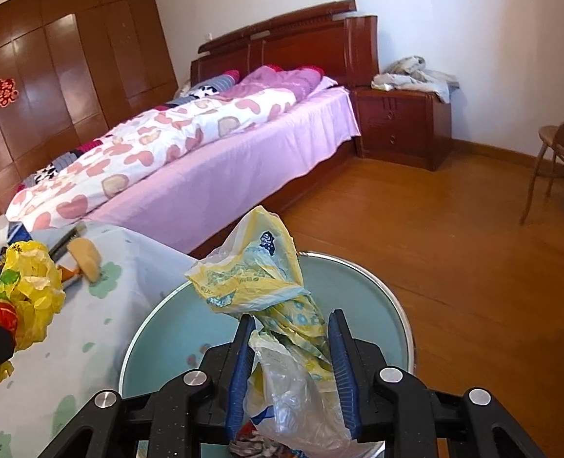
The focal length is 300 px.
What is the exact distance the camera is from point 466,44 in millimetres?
1293

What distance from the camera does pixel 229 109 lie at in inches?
50.19

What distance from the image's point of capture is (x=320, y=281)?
0.272 metres

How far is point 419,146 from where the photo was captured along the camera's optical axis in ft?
5.121

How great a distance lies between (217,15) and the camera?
2403 millimetres

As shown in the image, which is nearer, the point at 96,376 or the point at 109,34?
the point at 96,376

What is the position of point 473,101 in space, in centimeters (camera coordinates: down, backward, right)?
(-81.6, -147.5, 118.1)

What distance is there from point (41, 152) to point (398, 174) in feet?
11.143

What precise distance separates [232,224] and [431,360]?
945mm

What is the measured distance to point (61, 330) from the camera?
0.742 feet

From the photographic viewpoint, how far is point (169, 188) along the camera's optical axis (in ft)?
3.424

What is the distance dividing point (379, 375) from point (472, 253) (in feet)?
3.841

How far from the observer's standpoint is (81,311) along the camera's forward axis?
9.58 inches

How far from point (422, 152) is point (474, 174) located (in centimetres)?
34.0

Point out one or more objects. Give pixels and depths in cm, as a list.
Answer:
- basin (175, 316): 25.8 cm
- pale bag (253, 263): 12.8 cm

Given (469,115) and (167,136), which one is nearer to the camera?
(167,136)

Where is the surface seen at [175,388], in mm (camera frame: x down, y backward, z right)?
(41, -68, -28)

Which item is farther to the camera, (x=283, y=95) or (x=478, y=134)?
(x=478, y=134)
